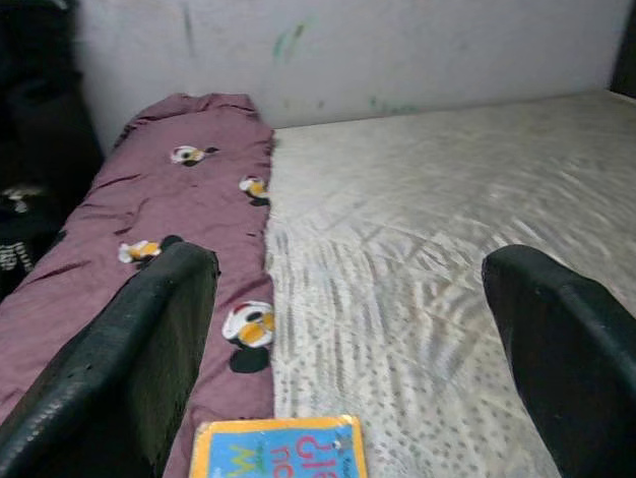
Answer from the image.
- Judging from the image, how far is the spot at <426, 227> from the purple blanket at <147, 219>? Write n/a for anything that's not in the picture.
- As the crow flies, the spot at <426, 227> to the purple blanket at <147, 219> is 57.9 cm.
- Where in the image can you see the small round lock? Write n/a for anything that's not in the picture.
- n/a
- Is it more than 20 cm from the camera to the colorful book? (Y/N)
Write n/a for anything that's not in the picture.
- Y
